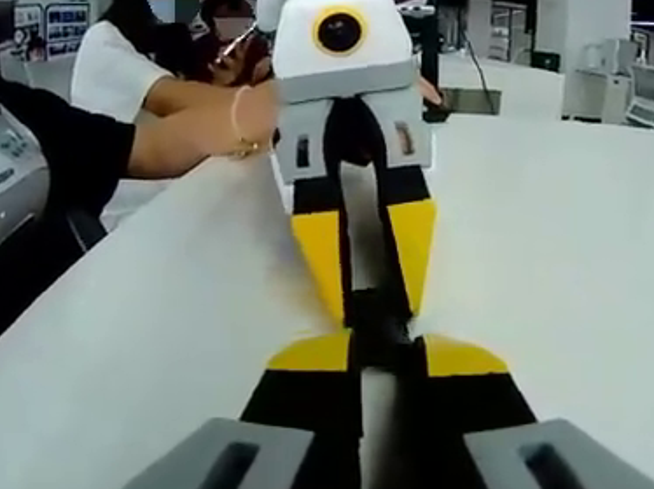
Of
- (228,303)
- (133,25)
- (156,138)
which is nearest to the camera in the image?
(228,303)

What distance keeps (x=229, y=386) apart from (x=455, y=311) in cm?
9.7

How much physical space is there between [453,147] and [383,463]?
34.1 cm

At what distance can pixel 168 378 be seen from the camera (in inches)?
5.05

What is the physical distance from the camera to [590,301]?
0.454 ft

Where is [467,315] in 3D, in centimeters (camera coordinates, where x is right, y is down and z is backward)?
(5.8, 3.2, -14.8)

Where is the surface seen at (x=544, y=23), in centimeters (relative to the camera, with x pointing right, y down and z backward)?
(284.4, -290.4, -364.8)

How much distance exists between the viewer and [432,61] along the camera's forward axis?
789 millimetres

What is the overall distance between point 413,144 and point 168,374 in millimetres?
149

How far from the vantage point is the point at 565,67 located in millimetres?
3413

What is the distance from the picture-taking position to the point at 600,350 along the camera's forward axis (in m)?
0.11

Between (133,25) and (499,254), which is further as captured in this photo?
(133,25)

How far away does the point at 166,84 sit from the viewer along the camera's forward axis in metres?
0.52

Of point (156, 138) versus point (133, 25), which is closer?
point (156, 138)

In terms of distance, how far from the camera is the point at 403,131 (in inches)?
6.63

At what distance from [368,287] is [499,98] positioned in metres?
1.96

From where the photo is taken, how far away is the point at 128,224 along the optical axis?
237 millimetres

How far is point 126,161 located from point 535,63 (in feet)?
16.61

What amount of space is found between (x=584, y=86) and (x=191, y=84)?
4.64 m

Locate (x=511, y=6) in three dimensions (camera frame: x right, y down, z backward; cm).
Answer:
(260.8, -344.6, -406.8)

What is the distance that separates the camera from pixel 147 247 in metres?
0.21

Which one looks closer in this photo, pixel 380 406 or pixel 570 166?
pixel 380 406

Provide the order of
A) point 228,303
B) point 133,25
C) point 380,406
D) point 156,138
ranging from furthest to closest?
point 133,25 > point 156,138 > point 228,303 > point 380,406
